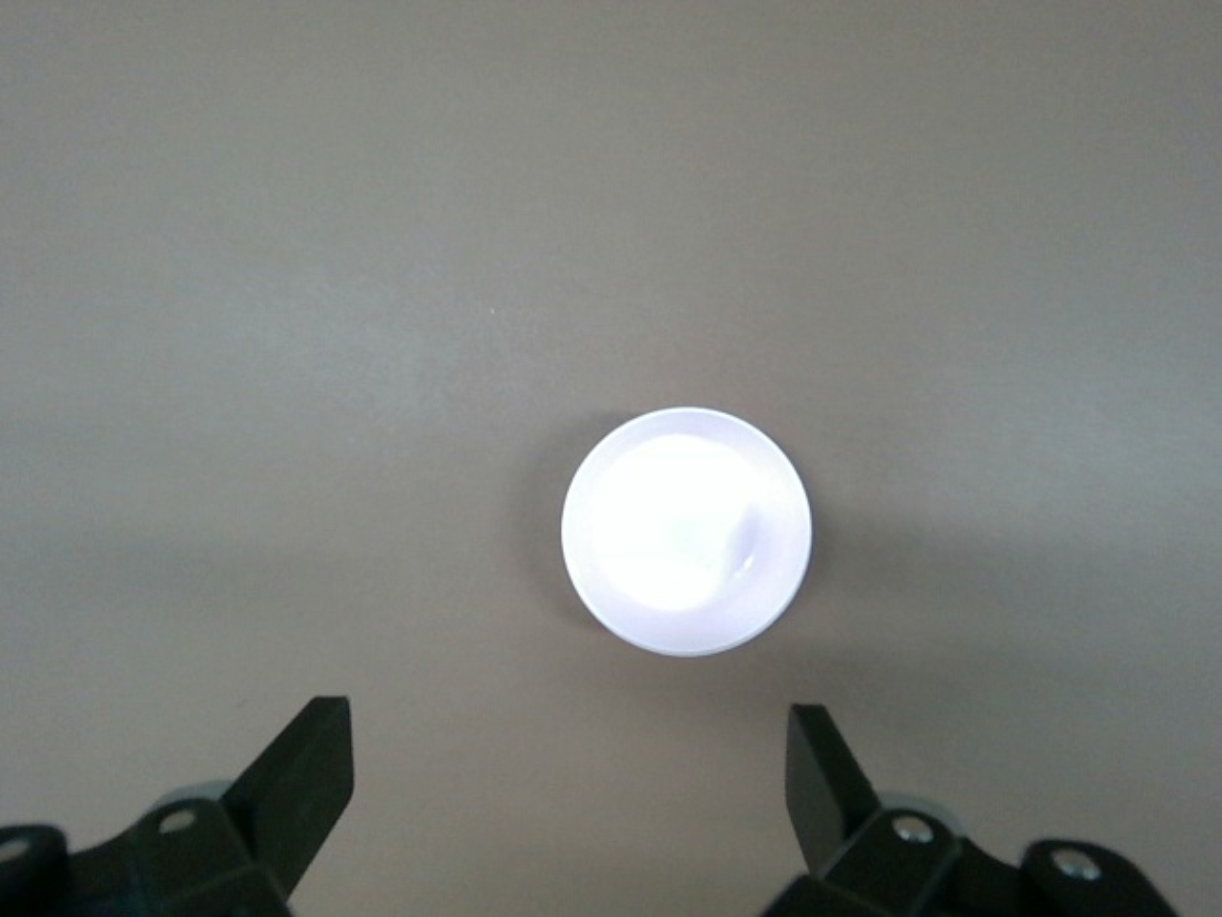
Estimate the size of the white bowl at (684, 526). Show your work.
True size ≈ 12.3 cm
Opposite edges: (599, 443), (774, 619)
Size in pixels = √((774 − 599)² + (619 − 443)²) = 248 px
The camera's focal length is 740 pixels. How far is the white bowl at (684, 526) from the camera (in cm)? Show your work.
Depth = focal length × true size ÷ size in pixels = 740 × 12.3 ÷ 248 = 36.7 cm
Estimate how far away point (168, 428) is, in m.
0.400
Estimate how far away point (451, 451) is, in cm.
39.9
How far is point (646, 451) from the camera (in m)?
0.388
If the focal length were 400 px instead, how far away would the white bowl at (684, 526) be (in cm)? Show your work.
Depth = focal length × true size ÷ size in pixels = 400 × 12.3 ÷ 248 = 19.8 cm
